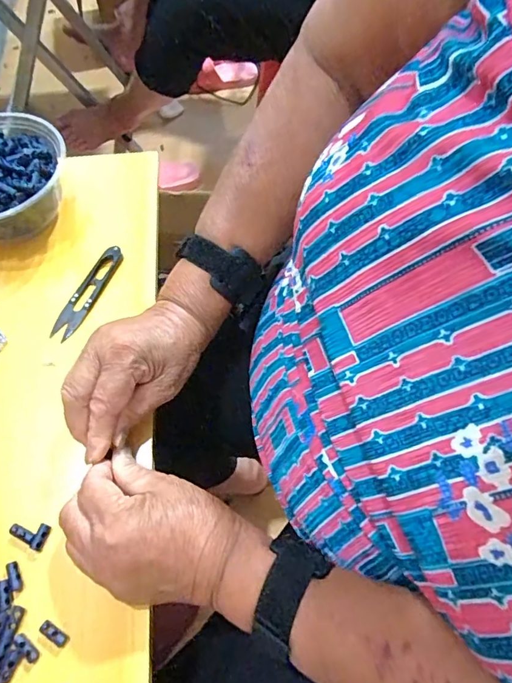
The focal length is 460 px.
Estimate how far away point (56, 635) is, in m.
0.301
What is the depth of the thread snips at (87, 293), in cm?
41.9
